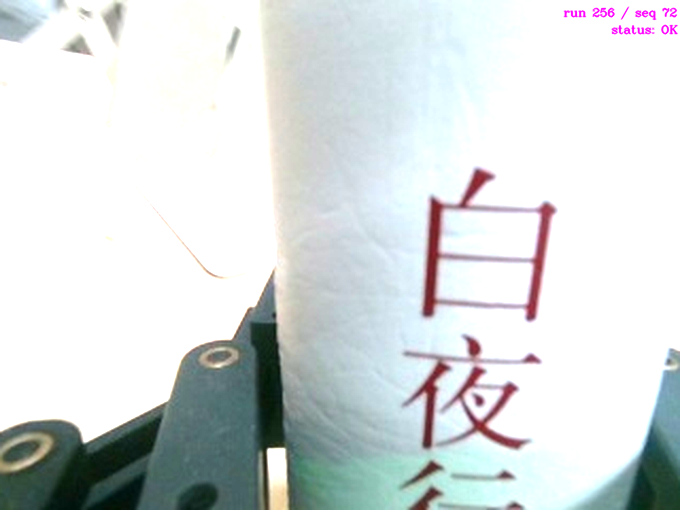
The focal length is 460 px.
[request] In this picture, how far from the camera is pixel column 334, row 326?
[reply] 56 mm
